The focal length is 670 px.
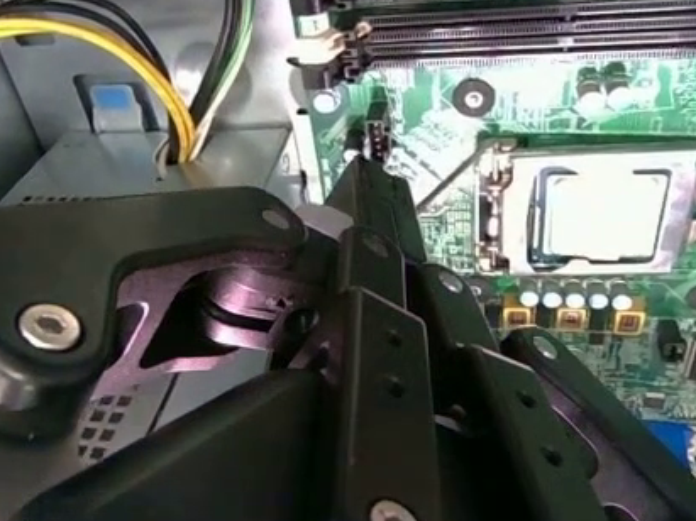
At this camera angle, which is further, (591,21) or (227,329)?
(591,21)

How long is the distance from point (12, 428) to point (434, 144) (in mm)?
159

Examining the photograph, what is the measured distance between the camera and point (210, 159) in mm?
209

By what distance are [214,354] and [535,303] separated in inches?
5.74

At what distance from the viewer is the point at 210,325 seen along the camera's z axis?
0.374 ft

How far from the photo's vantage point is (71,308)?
0.246ft

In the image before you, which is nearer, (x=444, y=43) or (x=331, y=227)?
(x=331, y=227)

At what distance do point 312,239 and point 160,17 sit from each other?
120mm

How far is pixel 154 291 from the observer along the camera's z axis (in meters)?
0.095

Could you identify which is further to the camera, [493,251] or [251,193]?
[493,251]

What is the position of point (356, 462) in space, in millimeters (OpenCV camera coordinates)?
(1, 21, 70)

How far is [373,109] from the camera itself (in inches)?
7.73

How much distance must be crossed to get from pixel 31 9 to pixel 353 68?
79mm

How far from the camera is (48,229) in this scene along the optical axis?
0.085 meters

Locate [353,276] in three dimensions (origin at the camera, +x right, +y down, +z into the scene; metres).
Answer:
(0.001, 0.003, 0.112)

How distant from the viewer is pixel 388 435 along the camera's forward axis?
0.076m

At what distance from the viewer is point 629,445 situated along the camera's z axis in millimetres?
104

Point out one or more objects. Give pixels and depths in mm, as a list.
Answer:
- cpu (603,217): 205 mm
